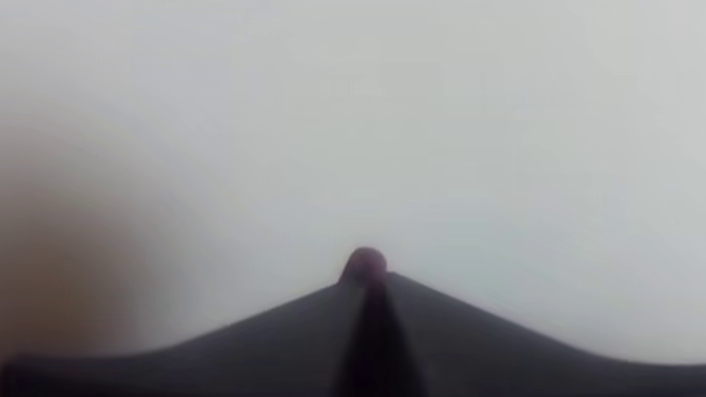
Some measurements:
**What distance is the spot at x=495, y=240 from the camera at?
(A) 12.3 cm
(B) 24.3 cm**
(B) 24.3 cm

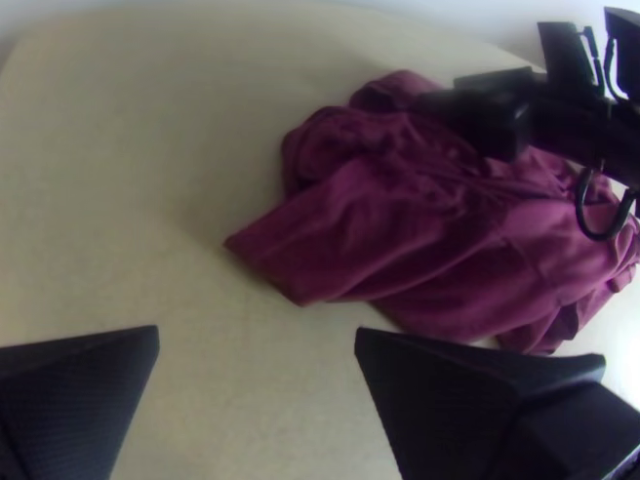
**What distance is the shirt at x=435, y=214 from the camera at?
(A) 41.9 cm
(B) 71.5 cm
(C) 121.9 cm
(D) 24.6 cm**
(D) 24.6 cm

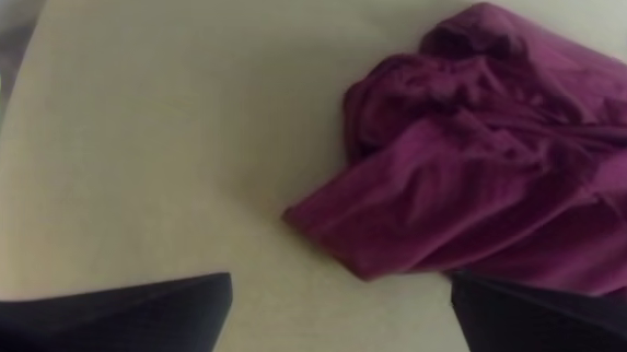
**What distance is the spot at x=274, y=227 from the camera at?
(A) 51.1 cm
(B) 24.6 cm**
(B) 24.6 cm

